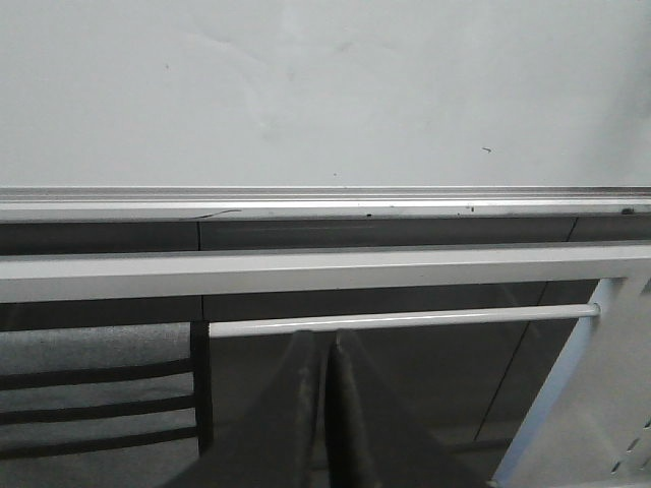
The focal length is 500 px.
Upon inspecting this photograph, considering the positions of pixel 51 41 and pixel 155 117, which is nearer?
pixel 51 41

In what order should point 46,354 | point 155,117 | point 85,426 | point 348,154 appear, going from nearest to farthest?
point 155,117 → point 348,154 → point 46,354 → point 85,426

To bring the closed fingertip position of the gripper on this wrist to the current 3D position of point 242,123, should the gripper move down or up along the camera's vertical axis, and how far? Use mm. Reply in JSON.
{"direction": "up", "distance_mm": 82}

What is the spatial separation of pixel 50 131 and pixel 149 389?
18.9 cm

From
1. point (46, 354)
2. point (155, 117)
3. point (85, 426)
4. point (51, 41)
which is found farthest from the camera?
point (85, 426)

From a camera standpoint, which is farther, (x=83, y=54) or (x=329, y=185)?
(x=329, y=185)

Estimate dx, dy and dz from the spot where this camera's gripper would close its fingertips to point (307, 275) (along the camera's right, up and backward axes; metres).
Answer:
(-0.011, 0.002, -0.191)

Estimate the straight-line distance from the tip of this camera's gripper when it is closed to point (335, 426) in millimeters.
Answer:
26

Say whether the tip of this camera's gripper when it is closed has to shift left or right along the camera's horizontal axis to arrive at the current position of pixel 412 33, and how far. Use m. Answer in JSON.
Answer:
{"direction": "right", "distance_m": 0.041}

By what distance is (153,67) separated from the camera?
225mm

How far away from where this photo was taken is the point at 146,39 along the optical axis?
0.712 feet

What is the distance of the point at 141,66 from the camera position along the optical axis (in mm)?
224

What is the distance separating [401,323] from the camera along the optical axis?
35.7 centimetres

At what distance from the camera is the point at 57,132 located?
0.770 ft

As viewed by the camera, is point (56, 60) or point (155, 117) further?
point (155, 117)

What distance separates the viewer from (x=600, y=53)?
257 mm

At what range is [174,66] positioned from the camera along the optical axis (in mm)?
226

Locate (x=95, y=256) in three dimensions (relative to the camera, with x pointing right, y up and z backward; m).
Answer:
(-0.131, -0.019, -0.286)

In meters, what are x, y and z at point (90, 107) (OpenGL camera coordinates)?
(-0.108, 0.053, -0.230)

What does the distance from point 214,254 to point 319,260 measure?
64mm

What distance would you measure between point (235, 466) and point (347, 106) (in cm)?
20.9

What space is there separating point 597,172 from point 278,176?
192mm

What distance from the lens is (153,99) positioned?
23.3 cm

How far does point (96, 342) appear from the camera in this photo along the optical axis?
0.313 metres

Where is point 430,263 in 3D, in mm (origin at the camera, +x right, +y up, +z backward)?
(67, -25, -319)

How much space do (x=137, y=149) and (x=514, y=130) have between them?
0.198 meters

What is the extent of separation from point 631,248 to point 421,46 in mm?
227
